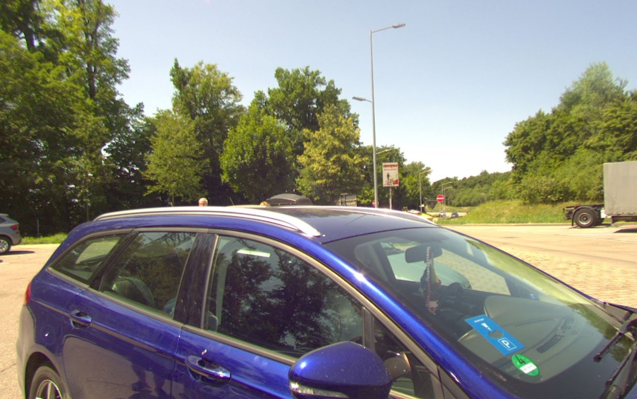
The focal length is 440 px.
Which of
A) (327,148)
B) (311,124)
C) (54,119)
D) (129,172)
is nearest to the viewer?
(327,148)

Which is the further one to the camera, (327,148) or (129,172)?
(129,172)

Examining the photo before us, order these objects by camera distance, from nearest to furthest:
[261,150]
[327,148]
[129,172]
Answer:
[327,148]
[261,150]
[129,172]

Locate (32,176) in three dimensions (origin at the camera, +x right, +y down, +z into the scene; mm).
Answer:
(-15942, -1251, 24188)

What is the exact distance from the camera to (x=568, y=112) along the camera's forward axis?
163ft

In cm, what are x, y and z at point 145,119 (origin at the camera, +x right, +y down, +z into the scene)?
(-1890, -848, 4773)

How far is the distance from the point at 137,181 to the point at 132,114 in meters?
8.31

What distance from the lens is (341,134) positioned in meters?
24.3

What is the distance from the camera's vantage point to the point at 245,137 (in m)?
35.4

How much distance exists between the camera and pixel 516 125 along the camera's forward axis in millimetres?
52421

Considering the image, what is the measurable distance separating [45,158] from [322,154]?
15949mm

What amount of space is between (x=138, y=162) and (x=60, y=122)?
1033 centimetres

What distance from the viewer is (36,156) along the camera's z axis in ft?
92.3

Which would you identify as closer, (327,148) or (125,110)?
(327,148)

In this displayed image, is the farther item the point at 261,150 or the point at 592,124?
the point at 592,124

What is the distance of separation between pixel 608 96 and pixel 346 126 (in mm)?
31993

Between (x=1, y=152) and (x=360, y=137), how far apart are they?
66.4 ft

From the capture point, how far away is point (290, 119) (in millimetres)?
72385

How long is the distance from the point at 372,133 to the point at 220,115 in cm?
2727

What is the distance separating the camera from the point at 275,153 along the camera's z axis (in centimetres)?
3490

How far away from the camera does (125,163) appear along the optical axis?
37.4 m

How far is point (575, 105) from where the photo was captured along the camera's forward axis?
48.9m

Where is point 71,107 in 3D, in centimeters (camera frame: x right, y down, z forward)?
(-1688, -612, 2983)
